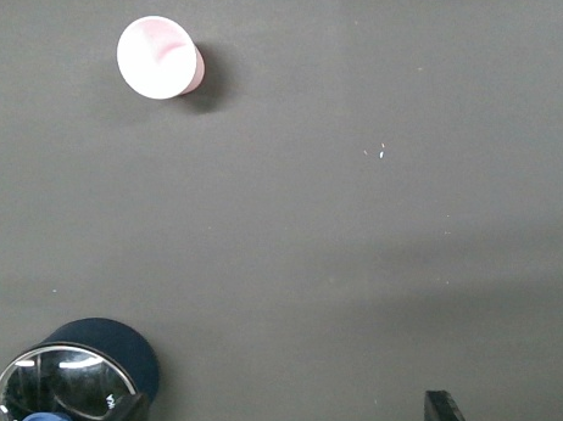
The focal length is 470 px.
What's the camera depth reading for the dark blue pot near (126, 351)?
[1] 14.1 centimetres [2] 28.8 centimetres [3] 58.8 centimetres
[3]
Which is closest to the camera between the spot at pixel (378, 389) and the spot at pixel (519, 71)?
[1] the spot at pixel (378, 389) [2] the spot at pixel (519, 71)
[2]
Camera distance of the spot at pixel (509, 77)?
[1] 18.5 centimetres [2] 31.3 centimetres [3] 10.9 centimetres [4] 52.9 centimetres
[4]
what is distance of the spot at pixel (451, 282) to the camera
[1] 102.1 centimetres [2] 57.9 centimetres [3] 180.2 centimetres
[2]
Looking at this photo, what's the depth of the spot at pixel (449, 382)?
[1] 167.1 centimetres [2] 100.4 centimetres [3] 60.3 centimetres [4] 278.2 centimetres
[3]
